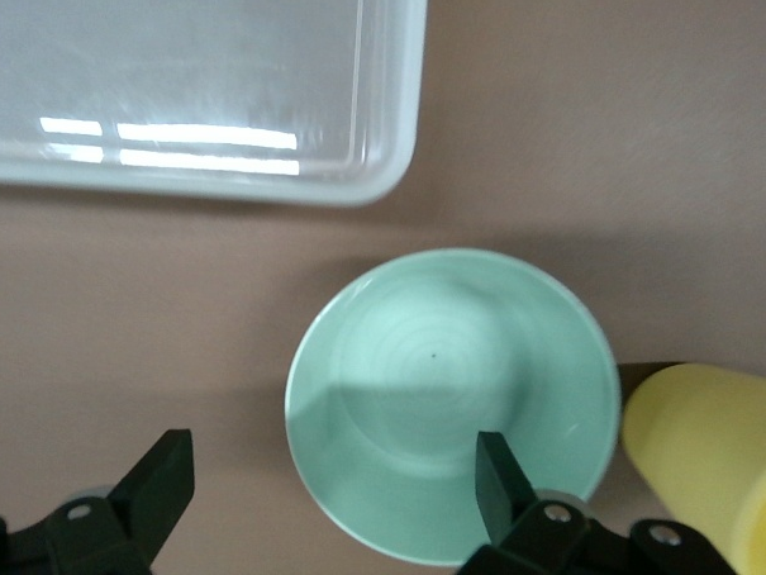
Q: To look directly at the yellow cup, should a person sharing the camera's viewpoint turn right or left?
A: right
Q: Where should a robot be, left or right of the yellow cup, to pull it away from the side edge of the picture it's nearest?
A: left
